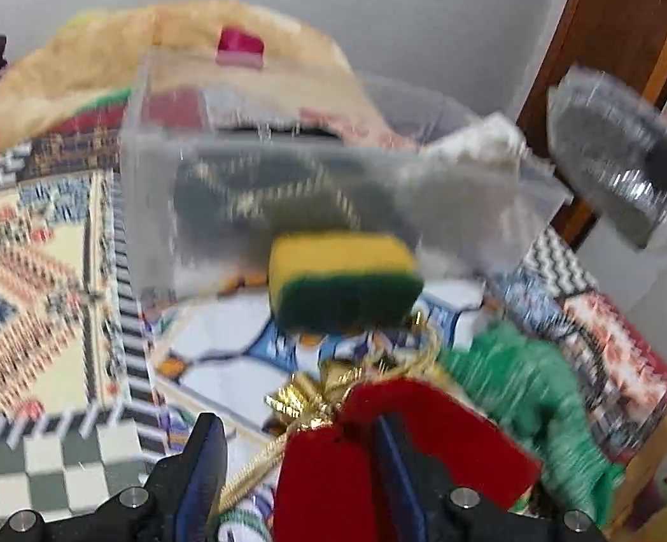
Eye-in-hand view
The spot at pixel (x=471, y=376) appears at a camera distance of 5.8 inches.
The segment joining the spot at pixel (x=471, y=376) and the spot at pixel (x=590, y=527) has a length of 3.7 inches.
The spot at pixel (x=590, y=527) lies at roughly 2.2 inches from the camera.
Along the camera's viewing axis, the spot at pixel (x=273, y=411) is 5.4 inches out.
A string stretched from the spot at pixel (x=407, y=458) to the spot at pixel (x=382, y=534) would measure 1.0 inches.
